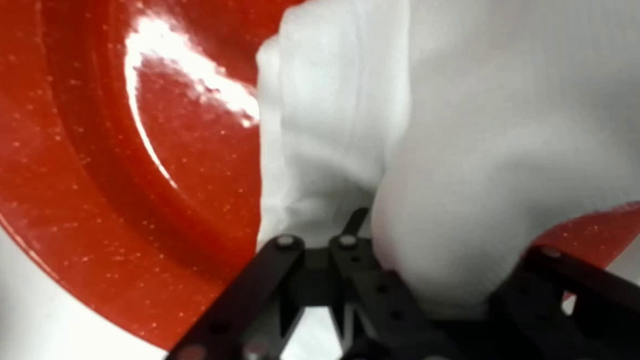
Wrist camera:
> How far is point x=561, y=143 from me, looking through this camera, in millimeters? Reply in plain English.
Along the camera's viewing axis, point x=561, y=143 is 88 mm out.
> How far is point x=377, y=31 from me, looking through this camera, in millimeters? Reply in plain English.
Along the camera's viewing axis, point x=377, y=31 is 128 mm out.
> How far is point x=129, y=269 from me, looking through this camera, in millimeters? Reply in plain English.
Along the camera's viewing axis, point x=129, y=269 is 176 mm out.
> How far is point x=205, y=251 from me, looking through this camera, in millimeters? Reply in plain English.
Along the camera's viewing axis, point x=205, y=251 is 183 mm out.
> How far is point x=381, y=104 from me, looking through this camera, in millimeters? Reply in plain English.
Along the camera's viewing axis, point x=381, y=104 is 131 mm out.
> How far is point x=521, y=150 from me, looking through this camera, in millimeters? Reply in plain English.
Along the camera's viewing axis, point x=521, y=150 is 91 mm out.
